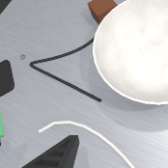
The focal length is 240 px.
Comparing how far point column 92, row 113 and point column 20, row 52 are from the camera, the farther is point column 20, row 52.
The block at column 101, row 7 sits 0.41 meters from the camera.
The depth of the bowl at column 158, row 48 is 0.39 meters.
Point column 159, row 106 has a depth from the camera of 0.35 meters.
